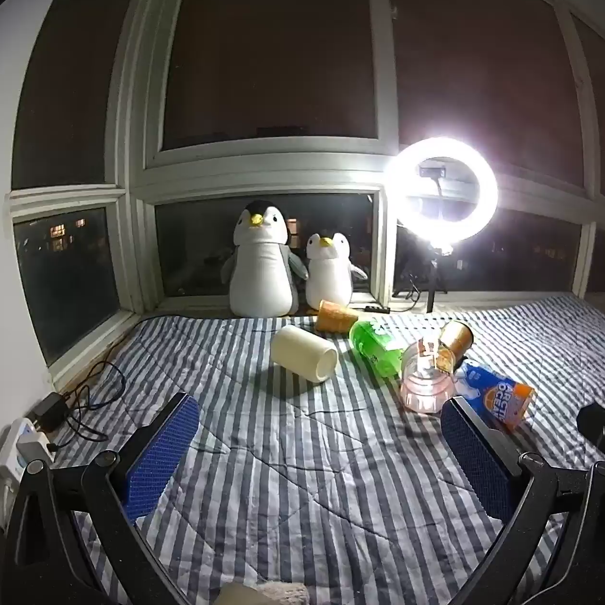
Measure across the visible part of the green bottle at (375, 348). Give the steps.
True size: about 6.2 cm
Opposite edges: (366, 357), (391, 334)
Size in pixels = sqrt((391 - 366)^2 + (357 - 334)^2) = 34 px
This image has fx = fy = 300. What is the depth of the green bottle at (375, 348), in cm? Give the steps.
Distance = focal length * true size / size in pixels = 300 * 6.2 / 34 = 54.7 cm
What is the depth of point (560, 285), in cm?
93.1
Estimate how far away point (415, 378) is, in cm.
39.3
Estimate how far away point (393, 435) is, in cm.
37.2
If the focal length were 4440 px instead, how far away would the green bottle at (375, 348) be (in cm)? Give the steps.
Distance = focal length * true size / size in pixels = 4440 * 6.2 / 34 = 809.6 cm
